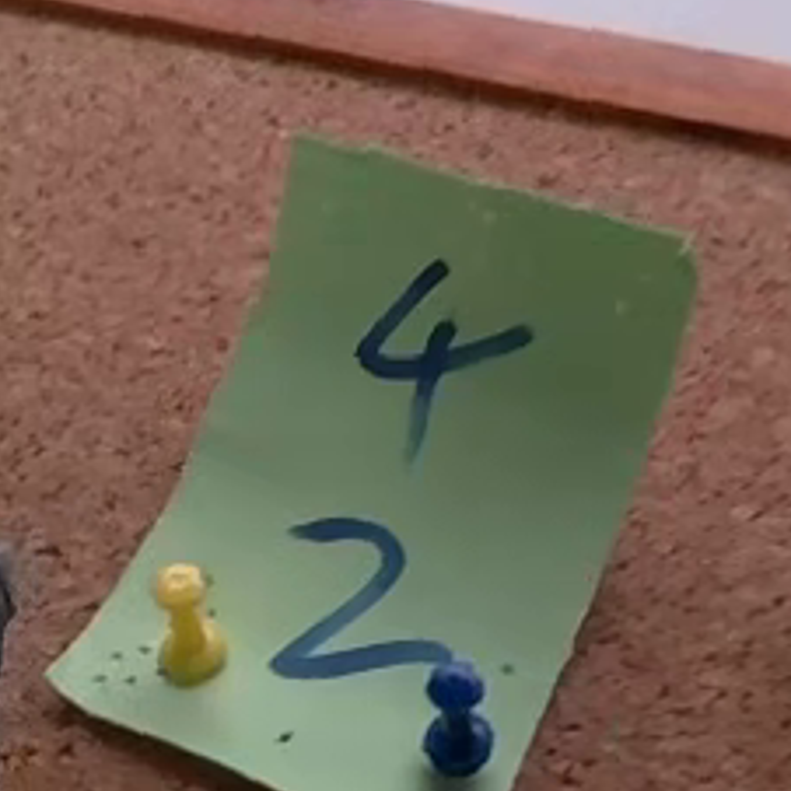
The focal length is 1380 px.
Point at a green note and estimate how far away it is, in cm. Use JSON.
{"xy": [432, 411], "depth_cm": 16.1}
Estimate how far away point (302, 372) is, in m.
0.17
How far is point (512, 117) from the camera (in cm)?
20.9
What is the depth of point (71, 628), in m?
0.16
